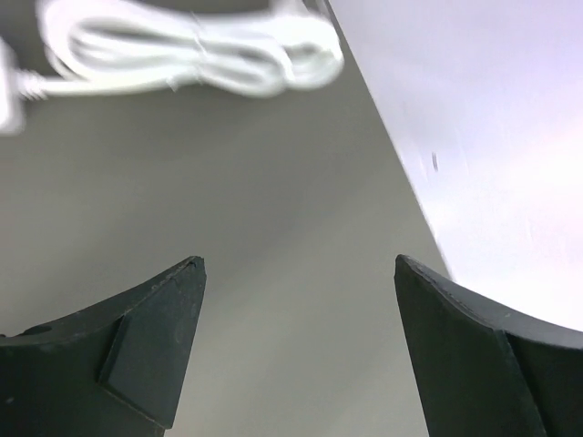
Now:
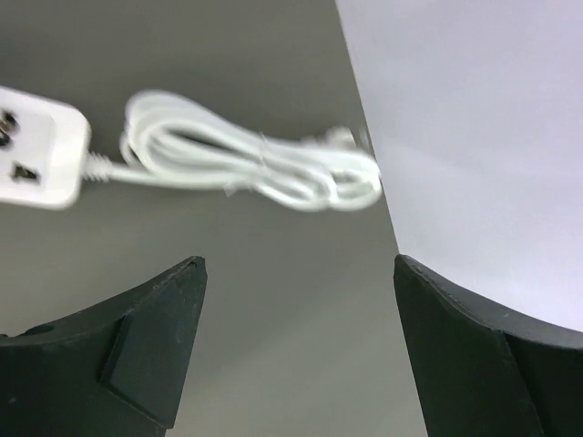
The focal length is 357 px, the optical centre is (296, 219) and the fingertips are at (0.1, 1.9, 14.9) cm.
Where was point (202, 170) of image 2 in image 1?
[138, 67]
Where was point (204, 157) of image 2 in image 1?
[135, 52]
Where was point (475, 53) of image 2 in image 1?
out of view
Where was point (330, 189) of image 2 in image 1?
[284, 66]
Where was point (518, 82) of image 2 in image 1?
out of view
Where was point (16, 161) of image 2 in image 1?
out of view
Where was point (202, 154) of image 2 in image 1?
[132, 48]
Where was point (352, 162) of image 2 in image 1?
[303, 29]
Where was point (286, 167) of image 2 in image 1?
[229, 49]
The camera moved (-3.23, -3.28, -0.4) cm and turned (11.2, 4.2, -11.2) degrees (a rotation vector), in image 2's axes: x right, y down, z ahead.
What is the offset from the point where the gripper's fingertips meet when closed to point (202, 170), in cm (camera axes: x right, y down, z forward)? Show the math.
Match in image 1: (138, 67)
Lens distortion: small
Corrected for the turn = (138, 67) rotated by (-11.2, -4.2, 11.2) degrees = (143, 112)
Parallax in x = 143 − 202 = -59 px
Pixels from centre = 143 − 296 = -153 px
Depth = (focal length × move right − pixels from centre × move ahead) ÷ parallax = (357 × (-3.23) − (-153) × (-0.4)) ÷ (-59) = (-1153.11 − 61.2) ÷ (-59) = -1214.31 ÷ (-59) = 20.6 cm
Right of the camera = (x − centre x) × depth ÷ focal length = (202 − 296) × 20.6 ÷ 357 = -5.4 cm
Down from the camera = (y − centre y) × depth ÷ focal length = (170 − 219) × 20.6 ÷ 357 = -2.8 cm
From the fingertips = (right, down, depth) − fingertips = (-5.4, -2.8, 20.6) − (0.1, 1.9, 14.9) = (-5.5, -4.7, 5.7) cm
If I closed now, would that point be between the fingertips? no
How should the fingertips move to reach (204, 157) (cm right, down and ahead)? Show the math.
Match in image 1: (135, 52)
Lens distortion: small
Corrected for the turn = (135, 52) rotated by (-11.2, -4.2, 11.2) degrees = (144, 98)
Parallax in x = 144 − 204 = -60 px
Pixels from centre = 144 − 296 = -152 px
Depth = (focal length × move right − pixels from centre × move ahead) ÷ parallax = (357 × (-3.23) − (-152) × (-0.4)) ÷ (-60) = (-1153.11 − 60.8) ÷ (-60) = -1213.91 ÷ (-60) = 20.2 cm
Right of the camera = (x − centre x) × depth ÷ focal length = (204 − 296) × 20.2 ÷ 357 = -5.2 cm
Down from the camera = (y − centre y) × depth ÷ focal length = (157 − 219) × 20.2 ÷ 357 = -3.5 cm
From the fingertips = (right, down, depth) − fingertips = (-5.2, -3.5, 20.2) − (0.1, 1.9, 14.9) = (-5.3, -5.4, 5.3) cm
If I closed now, would that point be between the fingertips? no
